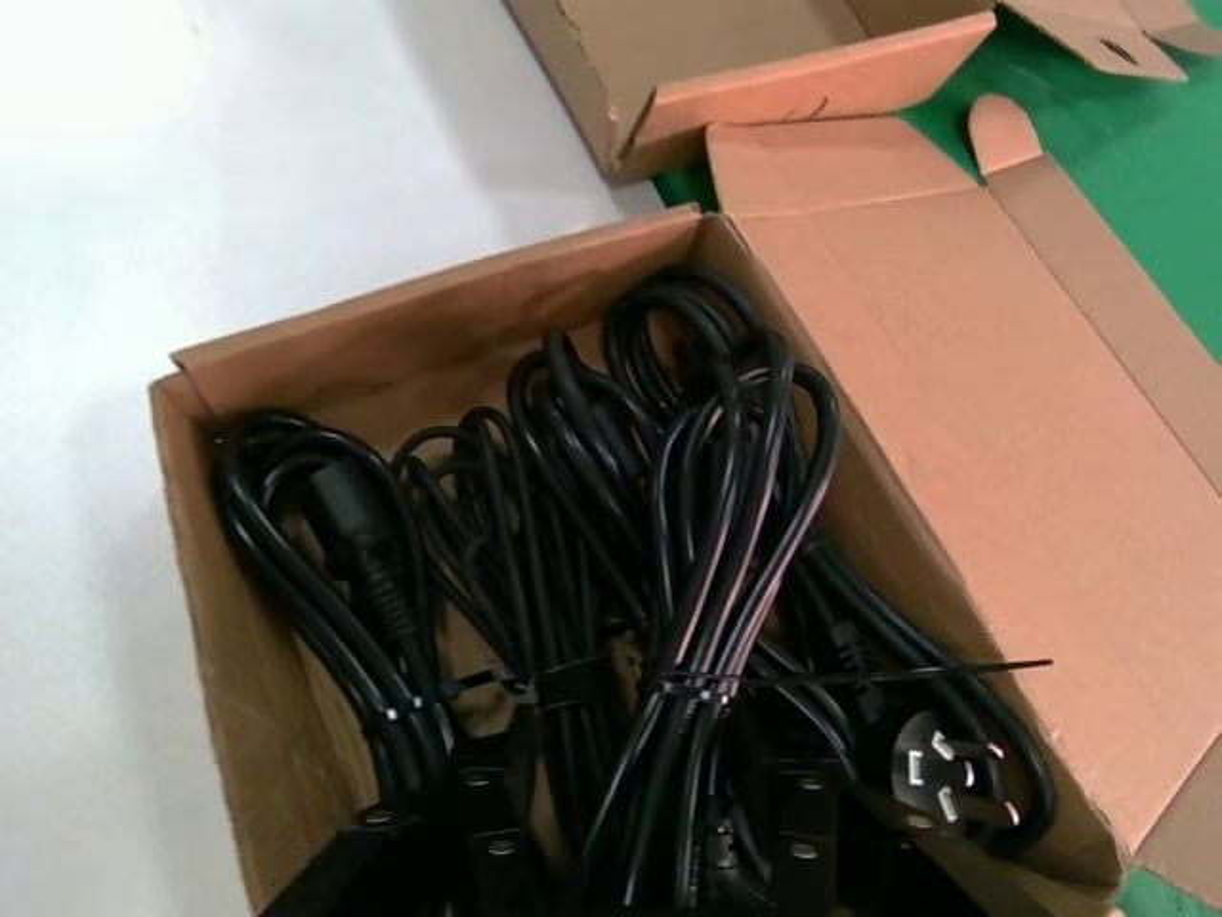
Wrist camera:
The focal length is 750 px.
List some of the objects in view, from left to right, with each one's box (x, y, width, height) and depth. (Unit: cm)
1. brown cardboard box: [151, 99, 1071, 818]; 26.3 cm
2. brown cardboard box: [506, 0, 716, 181]; 33.7 cm

